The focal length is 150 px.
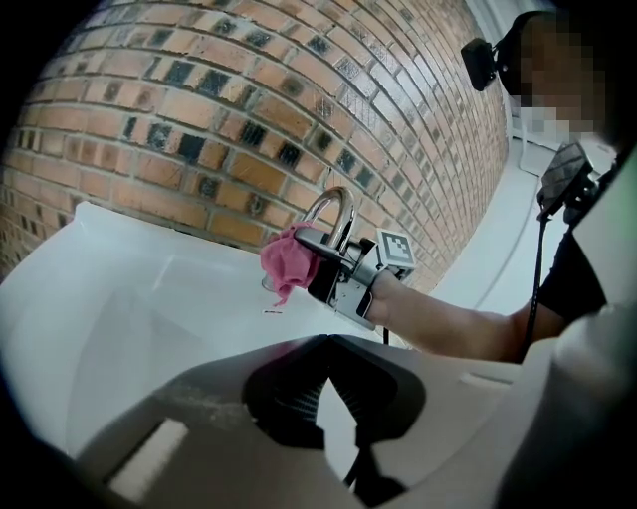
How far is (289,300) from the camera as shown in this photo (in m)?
0.34

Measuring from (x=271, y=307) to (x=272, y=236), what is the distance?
0.16 metres

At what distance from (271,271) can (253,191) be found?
6.73 inches

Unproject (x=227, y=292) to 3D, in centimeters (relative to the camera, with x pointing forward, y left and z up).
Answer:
(26.3, 18.4, -7.0)

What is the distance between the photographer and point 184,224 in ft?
0.80

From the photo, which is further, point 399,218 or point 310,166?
point 399,218

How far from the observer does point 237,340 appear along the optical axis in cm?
22.0

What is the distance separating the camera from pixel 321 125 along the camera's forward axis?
25.1 centimetres

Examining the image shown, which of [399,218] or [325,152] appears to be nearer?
[325,152]

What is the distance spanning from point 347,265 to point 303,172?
222mm

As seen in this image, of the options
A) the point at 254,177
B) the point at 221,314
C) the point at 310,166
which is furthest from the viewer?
the point at 310,166

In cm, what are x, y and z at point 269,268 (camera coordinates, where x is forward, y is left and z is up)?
(23.4, 8.3, -1.9)

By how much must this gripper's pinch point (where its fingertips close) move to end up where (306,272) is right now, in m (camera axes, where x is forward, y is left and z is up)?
(0.115, 0.031, 0.030)

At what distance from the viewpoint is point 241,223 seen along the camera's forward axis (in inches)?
11.66

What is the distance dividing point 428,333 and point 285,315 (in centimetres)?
26.8

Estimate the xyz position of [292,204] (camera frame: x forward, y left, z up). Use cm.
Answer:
(32.1, 6.5, 11.9)

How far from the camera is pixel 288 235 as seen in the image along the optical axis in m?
0.24

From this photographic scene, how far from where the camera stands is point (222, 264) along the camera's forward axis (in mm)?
286

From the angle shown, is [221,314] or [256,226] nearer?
[221,314]

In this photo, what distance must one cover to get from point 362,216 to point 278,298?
31.1 centimetres

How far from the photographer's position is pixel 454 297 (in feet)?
3.12

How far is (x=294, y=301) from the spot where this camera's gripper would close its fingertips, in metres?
0.26

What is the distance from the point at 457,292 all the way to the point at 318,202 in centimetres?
134.6

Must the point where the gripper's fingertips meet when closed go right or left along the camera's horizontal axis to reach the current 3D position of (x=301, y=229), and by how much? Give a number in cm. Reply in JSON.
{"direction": "left", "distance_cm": 4.0}

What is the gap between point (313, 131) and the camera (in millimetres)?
253

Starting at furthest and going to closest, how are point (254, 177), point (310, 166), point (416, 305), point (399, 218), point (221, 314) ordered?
point (399, 218), point (310, 166), point (254, 177), point (221, 314), point (416, 305)

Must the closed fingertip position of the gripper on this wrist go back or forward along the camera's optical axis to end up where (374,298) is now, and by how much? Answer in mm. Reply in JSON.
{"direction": "forward", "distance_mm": 90}
